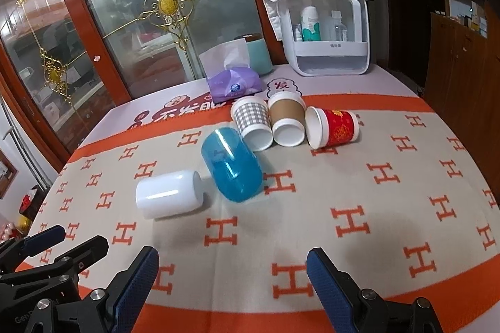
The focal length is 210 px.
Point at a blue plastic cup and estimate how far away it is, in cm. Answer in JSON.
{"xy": [232, 169], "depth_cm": 28.3}
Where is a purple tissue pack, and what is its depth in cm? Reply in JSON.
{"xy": [233, 82], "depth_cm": 49.9}
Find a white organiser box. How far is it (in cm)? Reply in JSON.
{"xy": [326, 36], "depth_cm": 44.7}
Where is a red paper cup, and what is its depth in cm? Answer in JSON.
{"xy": [332, 128], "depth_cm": 29.6}
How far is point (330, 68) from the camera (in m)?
0.508
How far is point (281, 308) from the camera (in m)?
0.208
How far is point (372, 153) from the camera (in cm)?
30.9
